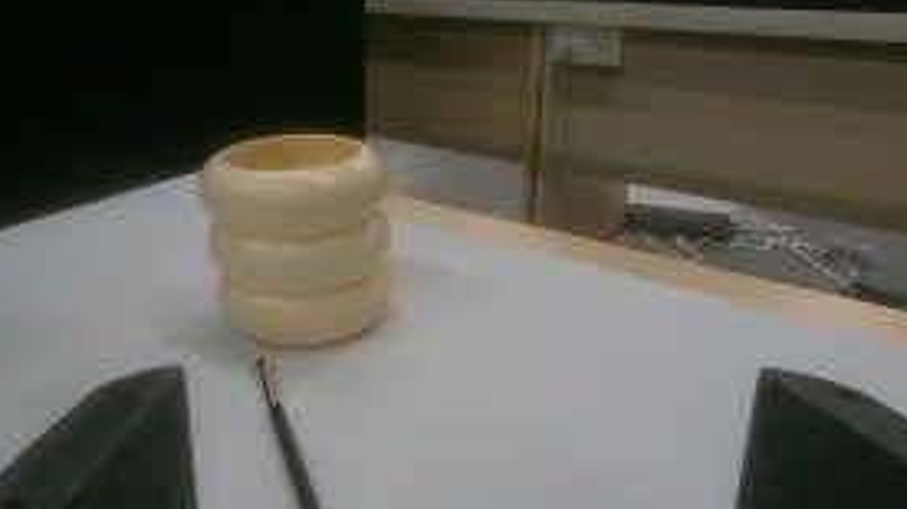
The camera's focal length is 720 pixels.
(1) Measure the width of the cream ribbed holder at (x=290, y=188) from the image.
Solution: about 0.096 m
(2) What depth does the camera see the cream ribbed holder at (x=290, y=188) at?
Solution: about 0.355 m
